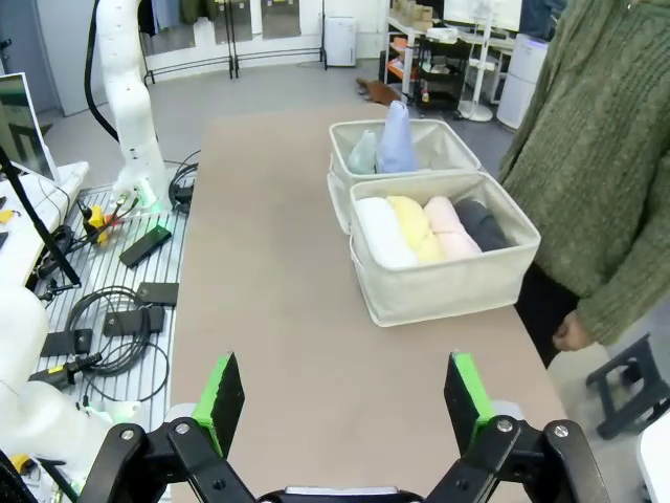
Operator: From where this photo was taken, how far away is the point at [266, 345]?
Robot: 58.5 centimeters or so.
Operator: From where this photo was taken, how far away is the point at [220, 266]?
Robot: 69.8 centimeters or so.
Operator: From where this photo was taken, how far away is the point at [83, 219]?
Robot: 89.9 centimeters or so.
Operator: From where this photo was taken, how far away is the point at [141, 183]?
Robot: 99.5 centimeters or so.
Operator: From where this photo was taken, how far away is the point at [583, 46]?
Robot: 47.9 centimeters or so.
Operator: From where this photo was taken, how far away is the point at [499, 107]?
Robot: 319.4 centimeters or so.
